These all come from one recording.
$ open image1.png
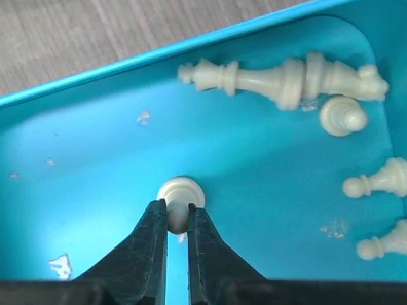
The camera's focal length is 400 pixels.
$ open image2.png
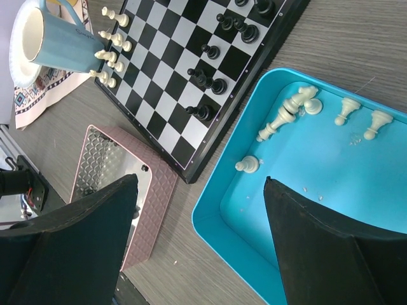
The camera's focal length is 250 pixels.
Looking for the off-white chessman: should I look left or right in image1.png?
right
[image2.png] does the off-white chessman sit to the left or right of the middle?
left
